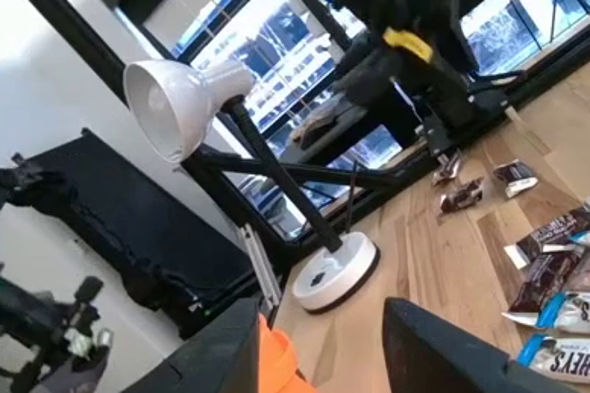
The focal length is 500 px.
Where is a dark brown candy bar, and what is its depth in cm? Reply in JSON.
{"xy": [460, 198], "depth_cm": 58.3}
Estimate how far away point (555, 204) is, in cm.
43.9
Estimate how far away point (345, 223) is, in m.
0.828
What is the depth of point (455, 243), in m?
0.518
